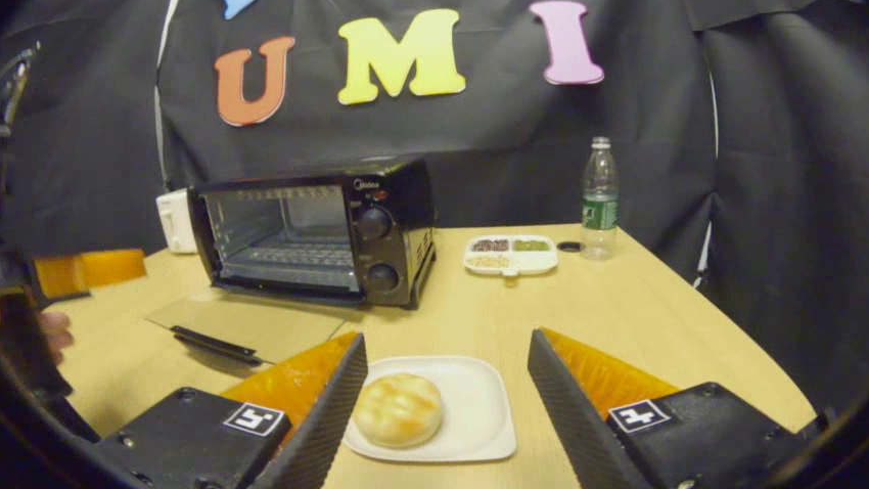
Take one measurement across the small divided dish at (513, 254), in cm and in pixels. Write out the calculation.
Actual size ≈ 15.8 cm
Edges: (463, 256), (557, 256)
Apparent size = 557 - 463 = 94 px
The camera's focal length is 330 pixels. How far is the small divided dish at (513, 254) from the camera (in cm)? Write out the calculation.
Depth = focal length * actual size / apparent size = 330 * 15.8 / 94 = 55.5 cm
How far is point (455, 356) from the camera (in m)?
0.295
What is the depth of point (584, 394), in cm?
8.4
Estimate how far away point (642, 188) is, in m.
0.773
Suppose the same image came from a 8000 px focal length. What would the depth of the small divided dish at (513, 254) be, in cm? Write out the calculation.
Depth = focal length * actual size / apparent size = 8000 * 15.8 / 94 = 1344.7 cm
